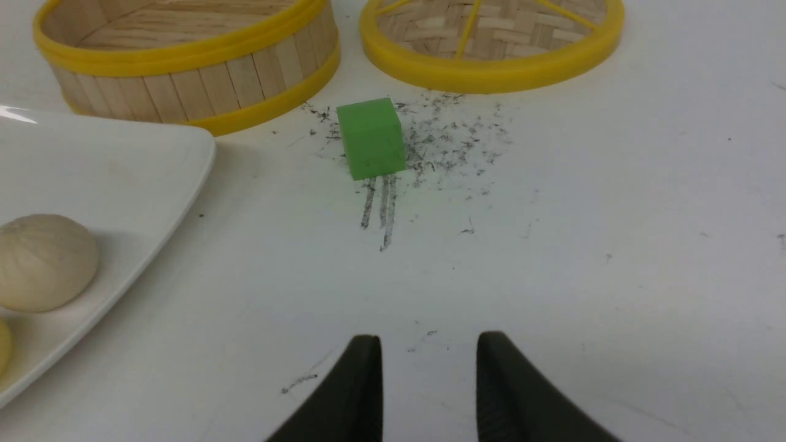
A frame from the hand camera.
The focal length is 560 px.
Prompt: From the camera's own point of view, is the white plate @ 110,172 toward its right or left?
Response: Left

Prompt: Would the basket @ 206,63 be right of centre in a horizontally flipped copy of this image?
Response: Yes

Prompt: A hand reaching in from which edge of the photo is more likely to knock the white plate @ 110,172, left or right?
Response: Left

